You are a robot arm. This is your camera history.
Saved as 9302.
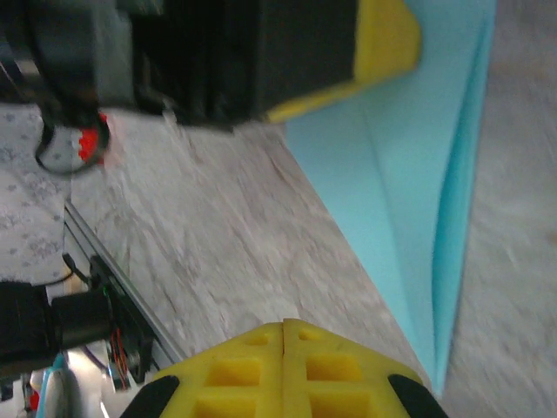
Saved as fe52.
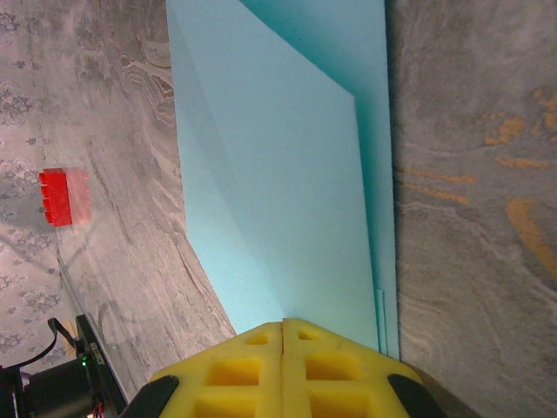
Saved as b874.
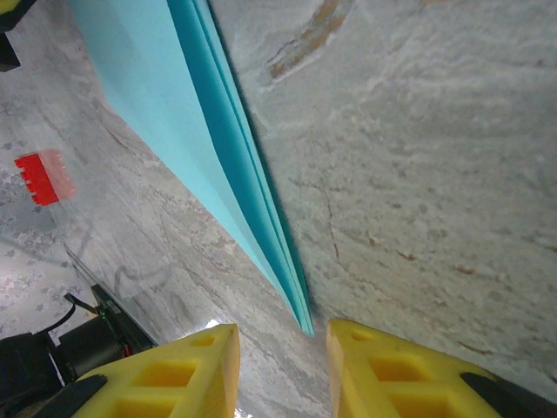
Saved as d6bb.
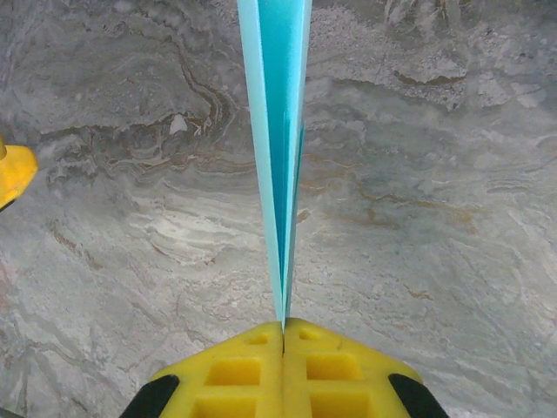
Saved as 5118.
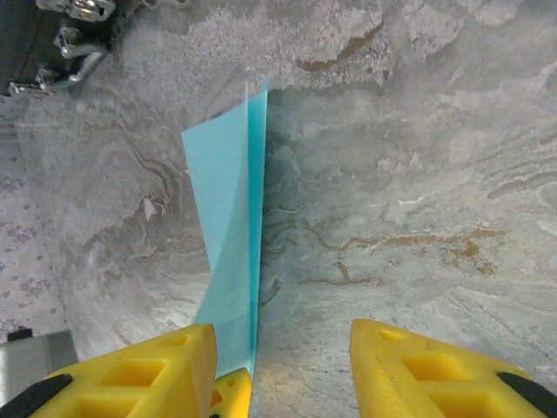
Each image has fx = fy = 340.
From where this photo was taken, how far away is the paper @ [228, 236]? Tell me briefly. Roughly 191 mm.
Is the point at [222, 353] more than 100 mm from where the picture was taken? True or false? True
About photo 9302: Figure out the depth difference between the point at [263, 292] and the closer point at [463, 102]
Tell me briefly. Approximately 90 mm.
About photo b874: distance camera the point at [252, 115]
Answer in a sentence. It's about 85 mm away.
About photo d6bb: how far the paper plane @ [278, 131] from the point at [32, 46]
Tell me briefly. 562 mm or so.
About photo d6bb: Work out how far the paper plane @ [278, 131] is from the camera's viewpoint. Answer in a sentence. The paper plane @ [278, 131] sits about 81 mm away.
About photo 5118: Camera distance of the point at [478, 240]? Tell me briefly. Looks like 104 mm.
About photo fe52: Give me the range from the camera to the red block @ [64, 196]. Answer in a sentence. That's 396 mm.
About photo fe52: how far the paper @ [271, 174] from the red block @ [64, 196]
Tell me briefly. Somewhere around 396 mm.
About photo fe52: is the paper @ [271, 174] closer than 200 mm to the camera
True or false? True
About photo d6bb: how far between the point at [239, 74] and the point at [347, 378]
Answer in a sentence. I get 253 mm.
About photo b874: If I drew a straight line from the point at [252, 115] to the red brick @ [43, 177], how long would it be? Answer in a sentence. My estimate is 441 mm.
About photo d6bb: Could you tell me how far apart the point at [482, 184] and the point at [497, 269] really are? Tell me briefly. About 45 mm, straight-line.
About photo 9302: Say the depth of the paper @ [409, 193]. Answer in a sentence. The depth is 138 mm.
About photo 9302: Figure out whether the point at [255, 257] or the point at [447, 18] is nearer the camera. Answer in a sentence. The point at [447, 18] is in front.
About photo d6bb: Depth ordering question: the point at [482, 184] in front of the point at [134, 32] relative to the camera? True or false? True
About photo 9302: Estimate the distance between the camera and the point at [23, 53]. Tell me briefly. Approximately 105 mm.
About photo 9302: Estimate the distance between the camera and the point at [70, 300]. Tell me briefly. Estimated at 377 mm.
